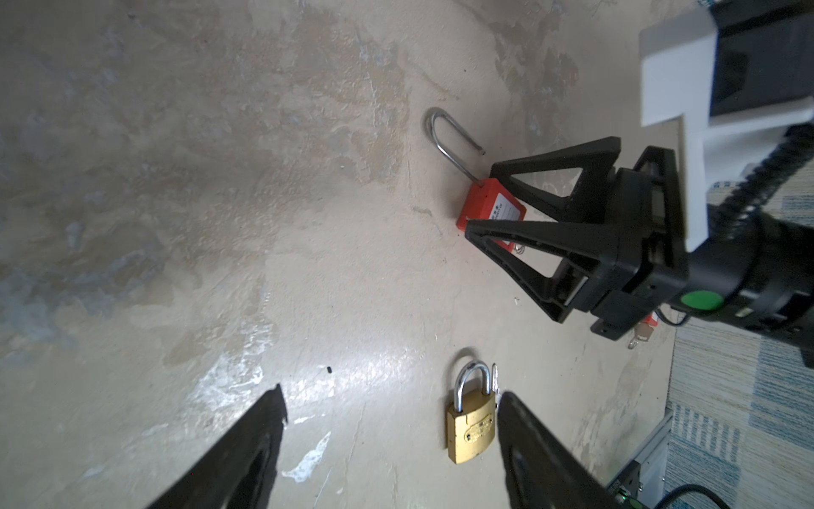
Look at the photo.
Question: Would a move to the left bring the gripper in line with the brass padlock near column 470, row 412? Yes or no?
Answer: No

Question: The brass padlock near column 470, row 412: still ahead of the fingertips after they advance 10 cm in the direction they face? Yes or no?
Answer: No

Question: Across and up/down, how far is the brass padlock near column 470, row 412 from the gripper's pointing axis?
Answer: 6.4 cm right; 12.2 cm down

